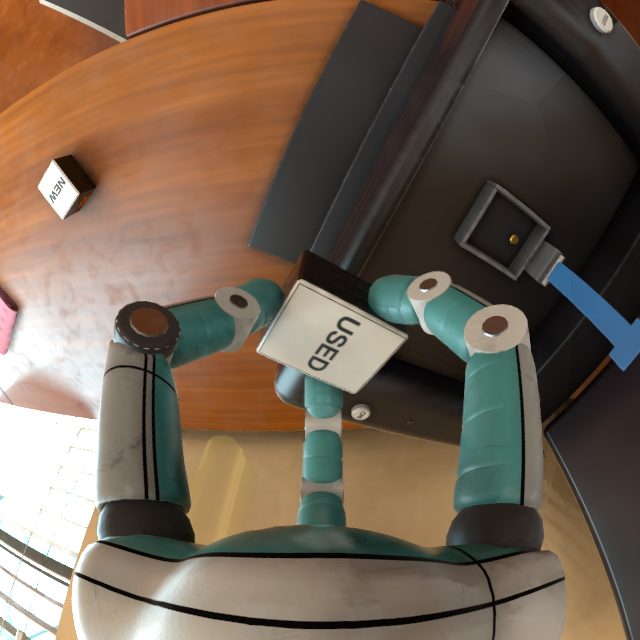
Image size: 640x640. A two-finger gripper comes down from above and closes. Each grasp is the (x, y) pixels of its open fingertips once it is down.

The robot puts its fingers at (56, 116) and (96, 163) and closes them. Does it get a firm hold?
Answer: No

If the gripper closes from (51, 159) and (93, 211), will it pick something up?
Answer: Yes

